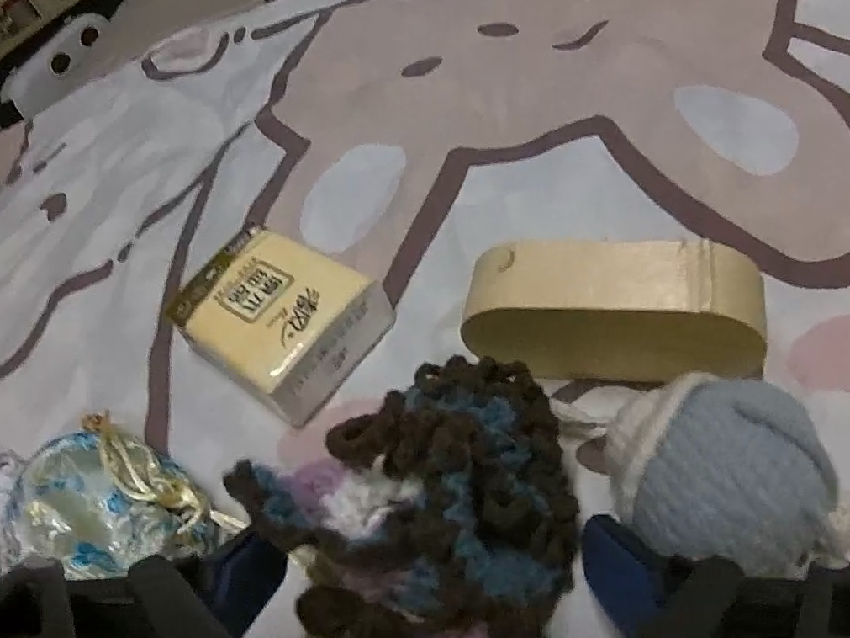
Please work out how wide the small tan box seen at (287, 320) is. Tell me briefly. 52 millimeters or so.
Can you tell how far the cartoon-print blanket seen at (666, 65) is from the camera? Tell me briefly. Maybe 247 millimeters.
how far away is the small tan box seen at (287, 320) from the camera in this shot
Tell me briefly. 202 millimeters.
